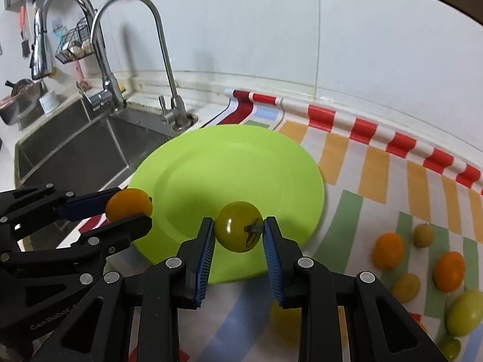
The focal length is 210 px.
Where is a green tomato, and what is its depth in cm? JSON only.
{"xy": [238, 224], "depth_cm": 11.1}
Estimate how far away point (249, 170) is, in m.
0.254
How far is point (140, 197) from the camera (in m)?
0.145
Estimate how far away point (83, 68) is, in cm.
72.7
